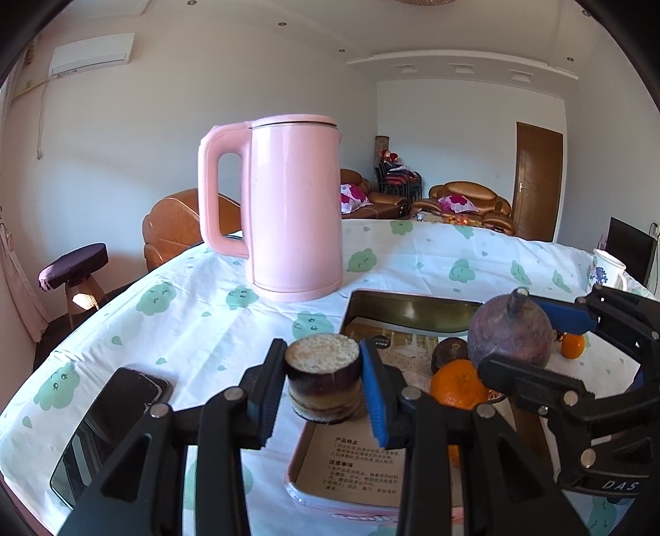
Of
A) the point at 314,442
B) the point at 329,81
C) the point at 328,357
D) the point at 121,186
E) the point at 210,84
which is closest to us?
the point at 328,357

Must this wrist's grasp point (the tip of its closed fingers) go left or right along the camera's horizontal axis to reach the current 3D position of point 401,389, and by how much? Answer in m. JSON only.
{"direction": "right", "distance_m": 0.028}

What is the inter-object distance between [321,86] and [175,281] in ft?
12.144

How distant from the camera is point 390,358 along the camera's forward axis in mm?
220

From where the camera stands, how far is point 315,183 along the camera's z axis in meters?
0.273

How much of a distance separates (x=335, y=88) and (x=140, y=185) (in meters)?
3.025

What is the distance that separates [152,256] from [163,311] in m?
1.715

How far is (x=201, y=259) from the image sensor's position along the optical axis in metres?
0.368

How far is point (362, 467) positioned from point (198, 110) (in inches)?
105.11

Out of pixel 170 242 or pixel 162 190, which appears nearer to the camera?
pixel 170 242

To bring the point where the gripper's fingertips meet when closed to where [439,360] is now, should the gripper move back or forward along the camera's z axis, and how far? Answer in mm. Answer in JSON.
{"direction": "forward", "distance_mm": 58}

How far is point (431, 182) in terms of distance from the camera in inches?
150.97

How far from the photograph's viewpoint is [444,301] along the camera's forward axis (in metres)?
0.231

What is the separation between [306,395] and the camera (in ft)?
0.331

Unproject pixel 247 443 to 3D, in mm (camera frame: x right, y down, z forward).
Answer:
(-24, 50, 64)

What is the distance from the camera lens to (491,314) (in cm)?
10.2

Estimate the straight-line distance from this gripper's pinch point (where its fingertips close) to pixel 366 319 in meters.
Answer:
0.139

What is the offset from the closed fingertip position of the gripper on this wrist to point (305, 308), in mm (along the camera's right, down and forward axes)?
(-21, -3, 172)

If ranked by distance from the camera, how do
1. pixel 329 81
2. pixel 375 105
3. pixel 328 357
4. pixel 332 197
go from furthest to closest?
pixel 375 105, pixel 329 81, pixel 332 197, pixel 328 357

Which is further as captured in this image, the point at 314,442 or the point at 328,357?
the point at 314,442

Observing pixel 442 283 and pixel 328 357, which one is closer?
pixel 328 357

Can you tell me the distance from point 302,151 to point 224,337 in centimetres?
21.7

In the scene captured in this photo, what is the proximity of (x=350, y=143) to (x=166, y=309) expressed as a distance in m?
4.048

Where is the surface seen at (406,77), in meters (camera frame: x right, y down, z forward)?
(1.494, -3.662, 3.228)

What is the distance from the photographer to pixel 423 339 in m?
0.241

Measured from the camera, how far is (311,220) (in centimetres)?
28.9

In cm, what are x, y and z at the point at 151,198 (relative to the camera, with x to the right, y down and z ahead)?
(-149.0, -72.7, 172.8)
